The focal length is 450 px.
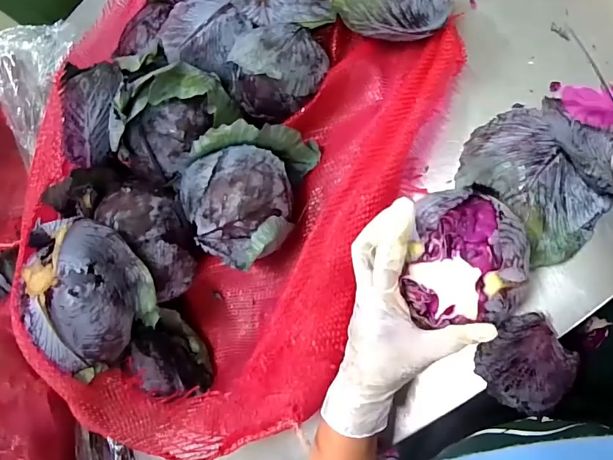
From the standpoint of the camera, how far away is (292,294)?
45.7 cm

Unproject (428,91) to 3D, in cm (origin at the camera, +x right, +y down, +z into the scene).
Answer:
(13.1, -15.5, 47.2)

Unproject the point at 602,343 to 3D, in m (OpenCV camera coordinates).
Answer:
(0.339, 0.141, 0.435)

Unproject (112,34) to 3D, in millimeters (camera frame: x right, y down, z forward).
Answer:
(-324, -290, 615)

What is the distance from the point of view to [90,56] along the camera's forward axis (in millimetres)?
587

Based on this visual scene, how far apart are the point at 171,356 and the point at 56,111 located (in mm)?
323

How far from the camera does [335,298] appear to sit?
43.2 centimetres

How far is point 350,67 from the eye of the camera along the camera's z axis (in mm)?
558

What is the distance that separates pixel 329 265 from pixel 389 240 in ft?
0.398

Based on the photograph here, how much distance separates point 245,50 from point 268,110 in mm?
79

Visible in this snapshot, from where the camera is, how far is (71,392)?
0.415m

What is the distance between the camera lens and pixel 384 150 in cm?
47.3

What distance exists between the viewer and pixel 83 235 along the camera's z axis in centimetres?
43.3

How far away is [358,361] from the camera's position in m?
0.369

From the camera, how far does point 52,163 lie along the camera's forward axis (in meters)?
0.471
